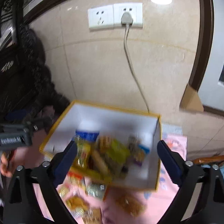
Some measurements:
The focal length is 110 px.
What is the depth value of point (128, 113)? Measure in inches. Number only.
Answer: 13.5
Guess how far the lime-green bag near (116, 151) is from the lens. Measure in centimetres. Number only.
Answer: 30.1
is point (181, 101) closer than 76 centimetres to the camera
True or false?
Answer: True
